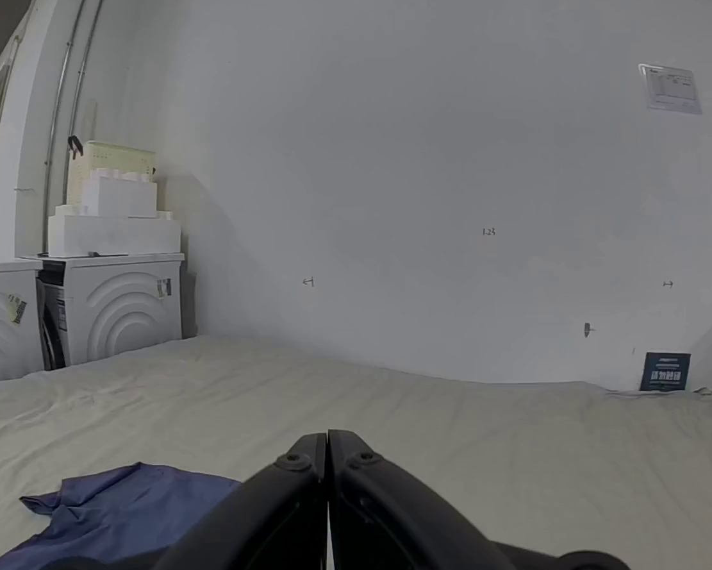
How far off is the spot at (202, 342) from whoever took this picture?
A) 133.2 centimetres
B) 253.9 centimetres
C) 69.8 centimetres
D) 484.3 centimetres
A) 133.2 centimetres
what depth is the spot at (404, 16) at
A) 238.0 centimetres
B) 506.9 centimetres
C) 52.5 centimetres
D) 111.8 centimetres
D) 111.8 centimetres
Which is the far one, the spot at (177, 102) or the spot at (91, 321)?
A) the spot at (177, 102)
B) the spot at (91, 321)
A) the spot at (177, 102)
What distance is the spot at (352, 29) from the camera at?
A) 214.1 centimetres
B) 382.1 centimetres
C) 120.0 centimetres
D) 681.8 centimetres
C) 120.0 centimetres
